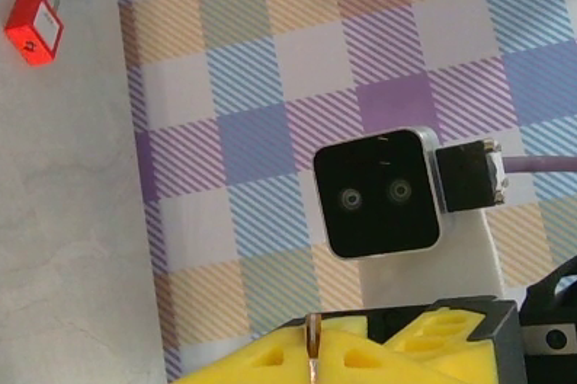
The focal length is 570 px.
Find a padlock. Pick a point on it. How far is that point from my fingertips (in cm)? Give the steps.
Where the fingertips would meet: pixel (314, 363), depth ≈ 9.3 cm
Padlock: pixel (32, 28), depth ≈ 43.3 cm
Ahead = object depth - fingertip depth = 43.3 - 9.3 = 34.0 cm
Right of the fingertips ≈ -21.2 cm
Down from the fingertips ≈ -12.6 cm
Total distance = √(ahead² + right² + down²) = √(34.0² + (-21.2)² + (-12.6)²) = 42.0 cm
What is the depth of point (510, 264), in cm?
63.9
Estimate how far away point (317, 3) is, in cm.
71.8
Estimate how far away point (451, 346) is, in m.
0.126
